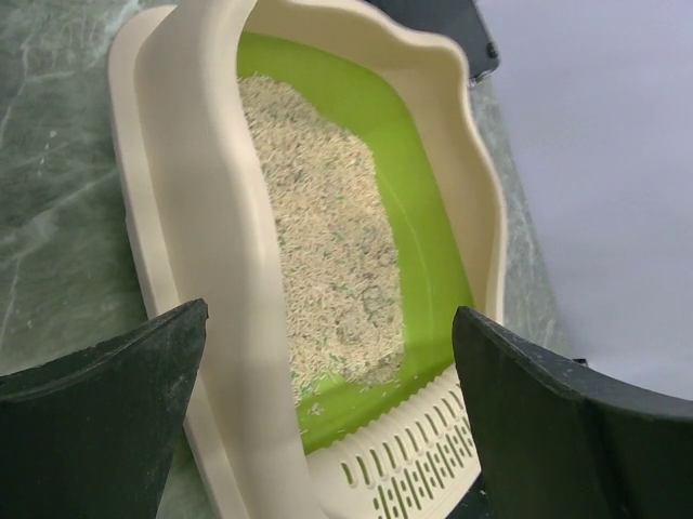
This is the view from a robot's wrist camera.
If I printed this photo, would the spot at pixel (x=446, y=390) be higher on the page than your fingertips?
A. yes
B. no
B.
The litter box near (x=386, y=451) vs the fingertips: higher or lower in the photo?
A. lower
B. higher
A.
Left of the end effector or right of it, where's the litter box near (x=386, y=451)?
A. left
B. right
B.
